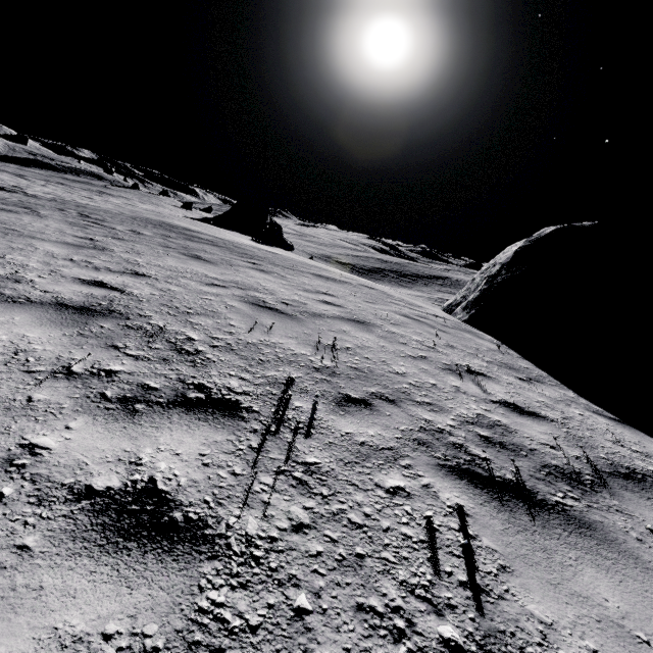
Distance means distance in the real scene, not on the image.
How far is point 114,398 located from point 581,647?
9.45ft

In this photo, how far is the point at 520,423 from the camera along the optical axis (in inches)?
145

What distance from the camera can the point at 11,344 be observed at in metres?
2.59

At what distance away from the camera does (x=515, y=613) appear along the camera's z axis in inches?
59.7

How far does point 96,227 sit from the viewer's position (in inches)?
388

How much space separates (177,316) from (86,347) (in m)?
1.30

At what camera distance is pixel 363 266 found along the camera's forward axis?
226 feet

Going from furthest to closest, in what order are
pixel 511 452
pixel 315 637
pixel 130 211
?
pixel 130 211, pixel 511 452, pixel 315 637

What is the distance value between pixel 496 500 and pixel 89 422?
8.95ft

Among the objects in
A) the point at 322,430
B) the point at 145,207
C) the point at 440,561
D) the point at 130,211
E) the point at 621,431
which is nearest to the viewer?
the point at 440,561

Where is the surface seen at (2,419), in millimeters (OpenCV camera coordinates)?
(-1813, 522, 1827)

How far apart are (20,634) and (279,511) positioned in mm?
993

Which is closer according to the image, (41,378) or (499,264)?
(41,378)

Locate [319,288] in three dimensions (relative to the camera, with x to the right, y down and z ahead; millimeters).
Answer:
(-178, -1024, 8742)

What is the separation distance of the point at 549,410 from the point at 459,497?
2.96 m

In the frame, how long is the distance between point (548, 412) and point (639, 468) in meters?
1.00

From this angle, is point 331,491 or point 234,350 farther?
point 234,350

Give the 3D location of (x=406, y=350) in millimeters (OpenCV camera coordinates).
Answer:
(1277, 382, 5207)

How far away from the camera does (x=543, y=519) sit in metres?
2.22

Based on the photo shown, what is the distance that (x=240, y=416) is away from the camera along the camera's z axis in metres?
2.46

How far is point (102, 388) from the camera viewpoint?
235 cm

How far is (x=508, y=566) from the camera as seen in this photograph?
5.79 ft

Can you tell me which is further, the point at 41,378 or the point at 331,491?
the point at 41,378
